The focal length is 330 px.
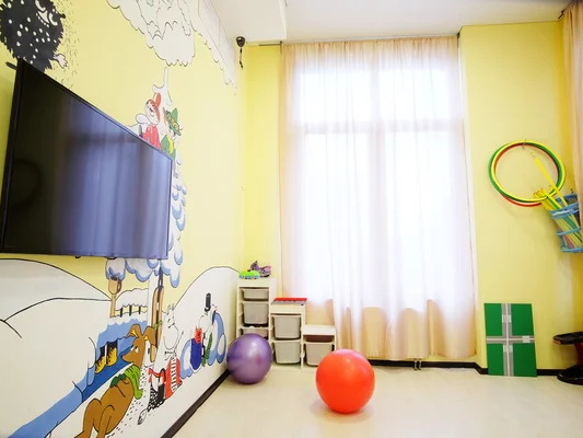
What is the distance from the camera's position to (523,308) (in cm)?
303

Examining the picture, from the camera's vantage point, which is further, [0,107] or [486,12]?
[486,12]

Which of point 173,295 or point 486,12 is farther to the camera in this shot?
point 486,12

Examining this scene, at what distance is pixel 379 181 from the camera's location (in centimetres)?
332

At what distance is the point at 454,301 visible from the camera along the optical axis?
315cm

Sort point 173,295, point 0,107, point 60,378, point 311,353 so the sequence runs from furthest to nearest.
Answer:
point 311,353, point 173,295, point 60,378, point 0,107

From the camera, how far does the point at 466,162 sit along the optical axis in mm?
3323

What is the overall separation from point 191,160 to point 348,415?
78.6 inches

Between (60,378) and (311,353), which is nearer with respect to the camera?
(60,378)

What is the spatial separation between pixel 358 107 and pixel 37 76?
2959 millimetres

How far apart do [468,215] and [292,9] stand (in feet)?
8.56

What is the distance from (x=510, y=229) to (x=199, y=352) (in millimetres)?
2959

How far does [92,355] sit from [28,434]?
1.05 feet

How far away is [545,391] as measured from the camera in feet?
8.57

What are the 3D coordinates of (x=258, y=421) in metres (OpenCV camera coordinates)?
(-0.21, 1.29, 2.12)

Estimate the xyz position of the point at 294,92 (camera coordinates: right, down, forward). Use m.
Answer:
(0.04, -1.35, 3.55)

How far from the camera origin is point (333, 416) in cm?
217

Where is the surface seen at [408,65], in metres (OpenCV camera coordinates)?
(1.22, -1.60, 3.45)

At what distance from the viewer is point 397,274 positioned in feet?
10.5

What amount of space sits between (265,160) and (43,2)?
2.54 m

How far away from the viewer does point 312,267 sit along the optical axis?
3.34 metres

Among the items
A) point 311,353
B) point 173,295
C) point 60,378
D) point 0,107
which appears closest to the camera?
point 0,107

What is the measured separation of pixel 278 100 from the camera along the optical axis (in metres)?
3.62
